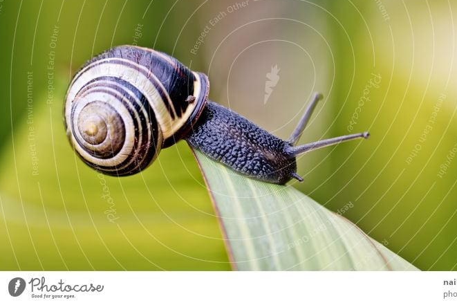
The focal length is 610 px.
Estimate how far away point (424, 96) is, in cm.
9.3
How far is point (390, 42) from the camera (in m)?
0.096
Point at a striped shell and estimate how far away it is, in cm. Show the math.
Location: (131, 108)
Edges: (70, 140), (201, 73)
Span in the image = √((201 − 70)² + (140 − 73)²) = 147 px
Real span ≈ 2.1 cm
Depth = focal length × real span ÷ span in the image = 610 × 2.1 ÷ 147 = 8.7 cm
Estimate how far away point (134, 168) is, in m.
0.087
